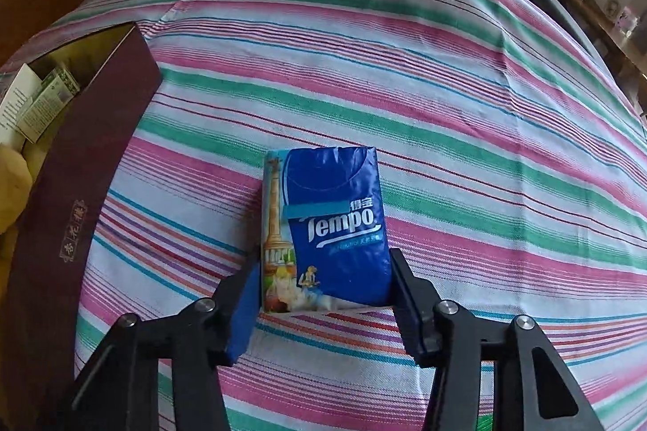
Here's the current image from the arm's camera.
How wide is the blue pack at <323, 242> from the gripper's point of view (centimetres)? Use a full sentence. Measured across, the blue pack at <323, 242> comes to 4.9 cm.
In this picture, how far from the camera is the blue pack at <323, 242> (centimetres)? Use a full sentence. Looking through the camera, the blue pack at <323, 242> is about 10.3 cm away.
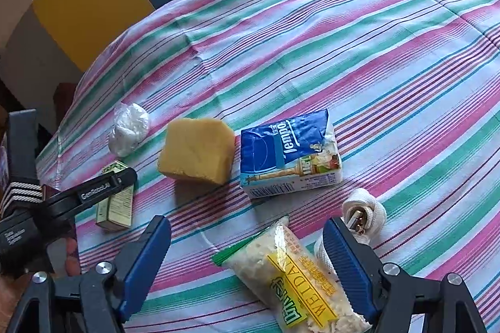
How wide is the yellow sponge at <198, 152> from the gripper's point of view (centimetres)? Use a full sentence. Measured across, the yellow sponge at <198, 152> comes to 6.5 cm.
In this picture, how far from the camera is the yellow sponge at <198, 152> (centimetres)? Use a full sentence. Looking through the camera, the yellow sponge at <198, 152> is about 19.8 cm away.
